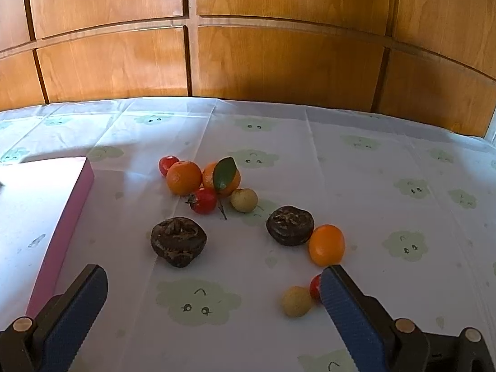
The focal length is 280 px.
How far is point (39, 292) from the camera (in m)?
0.180
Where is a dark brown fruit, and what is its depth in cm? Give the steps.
Location: (177, 238)
Endpoints: (159, 257), (195, 222)
Size in the image = √((195 − 159)² + (257 − 222)²) = 50 px
Actual size ≈ 4.5 cm
Depth = focal length × actual size / size in the image = 280 × 4.5 / 50 = 25.2 cm
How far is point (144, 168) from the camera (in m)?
0.348
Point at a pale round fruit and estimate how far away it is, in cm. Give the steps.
Location: (242, 199)
Endpoints: (230, 200), (258, 200)
Size in the image = 258 − 230 = 28 px
Actual size ≈ 2.9 cm
Depth = focal length × actual size / size in the image = 280 × 2.9 / 28 = 29.0 cm
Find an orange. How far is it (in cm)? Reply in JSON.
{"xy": [325, 244], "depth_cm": 22.5}
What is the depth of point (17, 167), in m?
0.313
